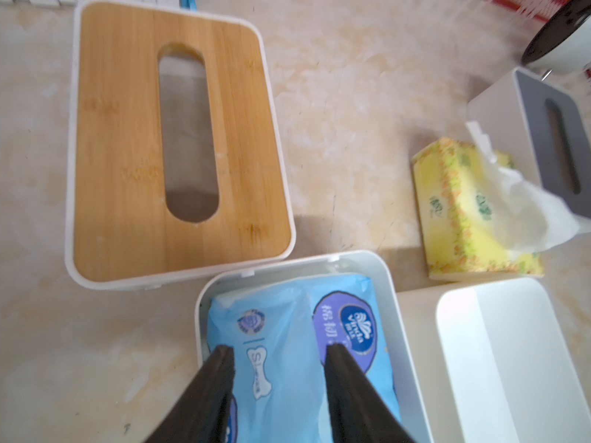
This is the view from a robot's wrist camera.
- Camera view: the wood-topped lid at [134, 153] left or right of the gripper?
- Left
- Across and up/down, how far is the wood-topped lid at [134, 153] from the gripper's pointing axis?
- Left: 0.081 meters, then up: 0.055 meters
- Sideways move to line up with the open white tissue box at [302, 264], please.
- Right: 0.015 meters
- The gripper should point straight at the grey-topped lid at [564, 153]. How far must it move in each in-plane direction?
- Right: 0.331 meters, then up: 0.022 meters
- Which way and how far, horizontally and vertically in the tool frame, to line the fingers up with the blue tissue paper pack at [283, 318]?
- Right: 0.004 meters, then down: 0.020 meters
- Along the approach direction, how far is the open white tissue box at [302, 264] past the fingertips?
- 0.062 meters
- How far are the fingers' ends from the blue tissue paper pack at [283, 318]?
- 0.043 meters
